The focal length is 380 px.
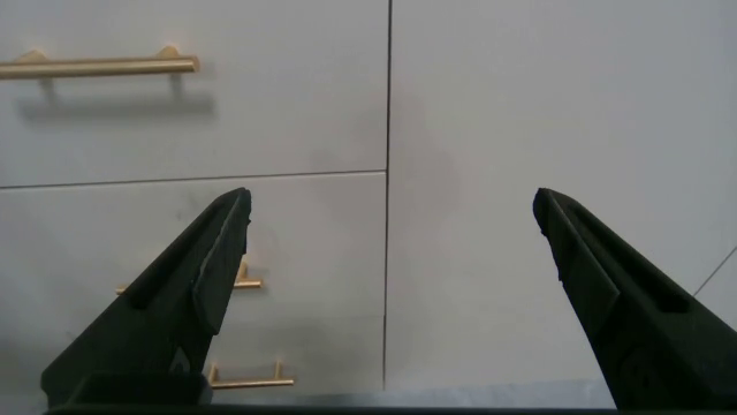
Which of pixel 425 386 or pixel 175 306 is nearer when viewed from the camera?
pixel 175 306

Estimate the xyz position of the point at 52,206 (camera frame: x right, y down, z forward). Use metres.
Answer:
(-0.298, 0.002, 0.358)

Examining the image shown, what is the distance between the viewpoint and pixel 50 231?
378 millimetres

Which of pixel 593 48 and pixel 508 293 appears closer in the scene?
pixel 593 48

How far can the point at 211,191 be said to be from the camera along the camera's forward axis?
36.0 cm

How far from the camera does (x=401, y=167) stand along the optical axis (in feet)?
1.169

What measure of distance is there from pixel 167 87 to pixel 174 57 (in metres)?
0.028

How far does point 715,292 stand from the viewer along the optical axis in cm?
51.9

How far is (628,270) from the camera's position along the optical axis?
3.35 inches

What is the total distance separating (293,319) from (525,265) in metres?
0.302

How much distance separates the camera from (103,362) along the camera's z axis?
2.43 inches

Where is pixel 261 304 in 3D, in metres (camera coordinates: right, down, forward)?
(-0.130, 0.125, 0.475)

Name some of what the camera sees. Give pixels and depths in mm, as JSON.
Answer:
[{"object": "drawer fronts", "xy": [109, 141], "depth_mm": 319}]

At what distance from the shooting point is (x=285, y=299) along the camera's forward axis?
1.540 ft

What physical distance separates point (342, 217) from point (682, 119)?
1.082ft

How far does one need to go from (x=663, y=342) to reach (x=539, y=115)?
0.984 feet

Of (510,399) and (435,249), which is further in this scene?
(510,399)

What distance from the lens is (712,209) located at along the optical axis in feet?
1.344
